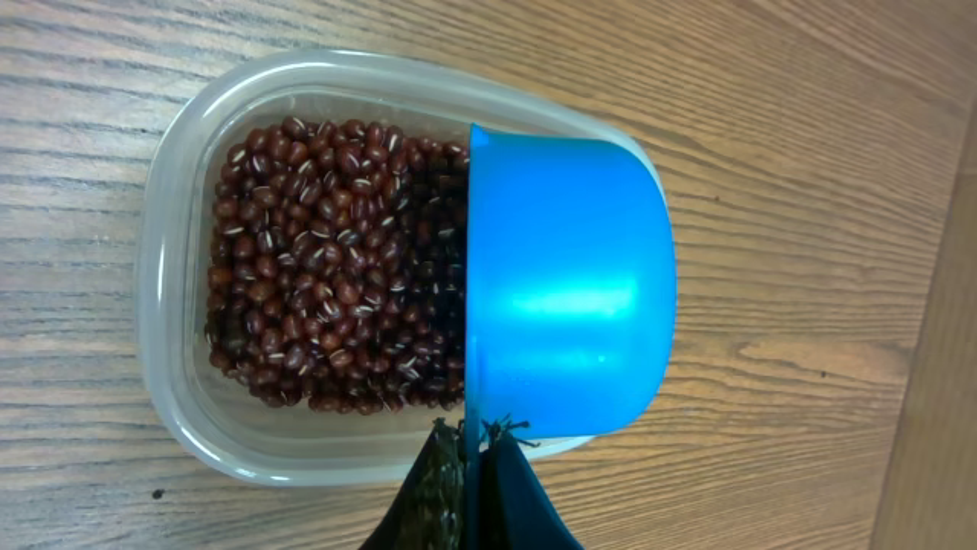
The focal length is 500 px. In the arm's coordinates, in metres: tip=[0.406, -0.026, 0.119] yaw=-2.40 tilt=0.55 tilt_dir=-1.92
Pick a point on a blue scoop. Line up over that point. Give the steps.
Blue scoop: at (571, 249)
Where the gripper would land: (376, 345)
Offset right in the image ≈ 0.027 m
Offset up in the image ≈ 0.037 m
Image right, in the arm's axes = (cos(yaw), sin(yaw)) = (cos(-2.40), sin(-2.40)) = (-0.737, -0.675)
Image up, in the arm's axes = (-sin(yaw), cos(yaw)) = (0.675, -0.737)
Move = offset right × image right + offset up × image up = 0.027 × (-0.737, -0.675) + 0.037 × (0.675, -0.737) = (0.005, -0.045) m
Goal = tip + move = (0.406, -0.026) + (0.005, -0.045) = (0.411, -0.071) m
Length of the move = √(0.005² + (-0.045)²) = 0.045 m
Lined up already (within 0.02 m)? 0.045 ≥ 0.02, so no
